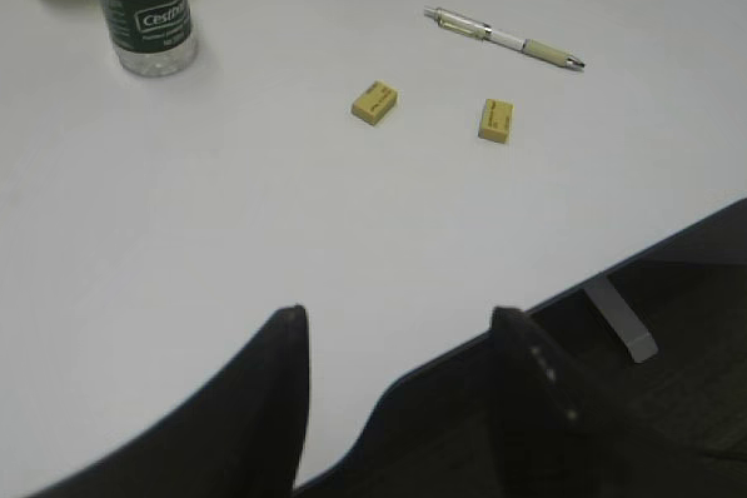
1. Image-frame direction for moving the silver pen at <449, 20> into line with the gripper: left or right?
left
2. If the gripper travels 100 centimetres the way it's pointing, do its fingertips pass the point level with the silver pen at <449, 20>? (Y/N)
Y
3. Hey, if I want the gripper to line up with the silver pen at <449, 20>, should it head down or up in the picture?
up
